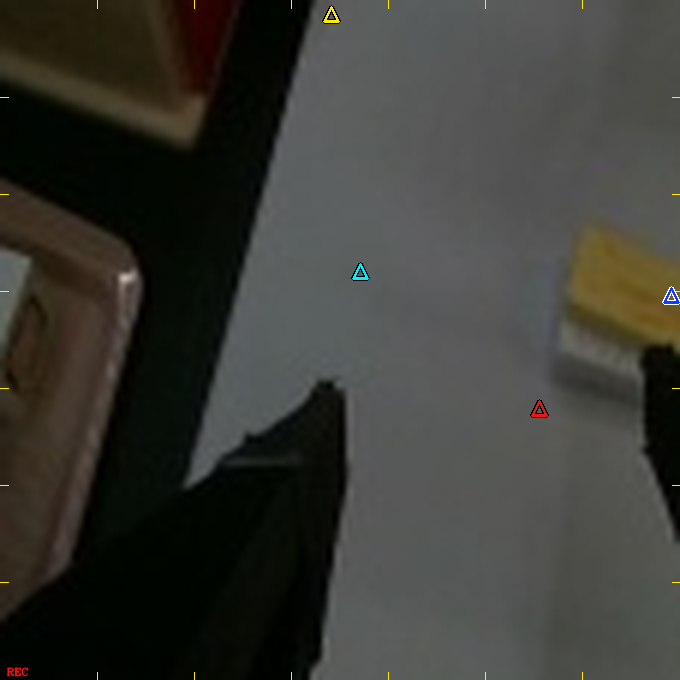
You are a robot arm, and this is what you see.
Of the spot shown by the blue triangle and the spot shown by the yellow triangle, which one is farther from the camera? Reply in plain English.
The spot shown by the yellow triangle is farther.
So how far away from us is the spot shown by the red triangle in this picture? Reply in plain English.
Looks like 34.1 cm.
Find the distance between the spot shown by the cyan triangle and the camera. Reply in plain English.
35.4 cm.
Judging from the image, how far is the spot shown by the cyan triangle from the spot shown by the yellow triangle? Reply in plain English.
Close to 8.3 cm.
